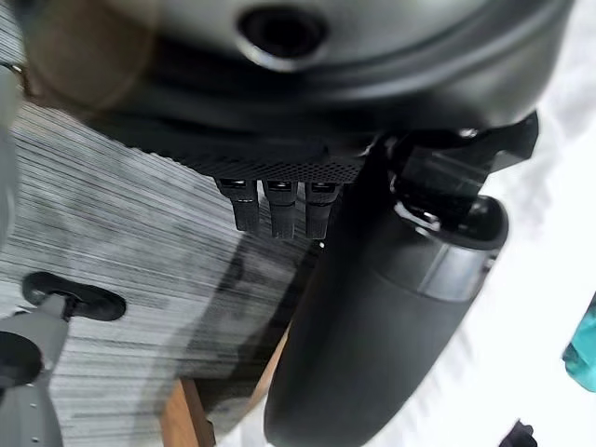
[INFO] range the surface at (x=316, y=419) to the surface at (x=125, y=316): 0.773 m
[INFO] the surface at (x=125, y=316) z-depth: 0.688 m
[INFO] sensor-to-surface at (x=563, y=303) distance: 0.322 m
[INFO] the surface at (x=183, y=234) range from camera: 0.684 m
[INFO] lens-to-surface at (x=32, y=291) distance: 0.555 m
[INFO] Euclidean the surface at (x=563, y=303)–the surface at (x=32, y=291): 0.880 m
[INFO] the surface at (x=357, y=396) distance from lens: 0.078 m
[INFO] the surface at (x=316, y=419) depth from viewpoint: 0.083 m
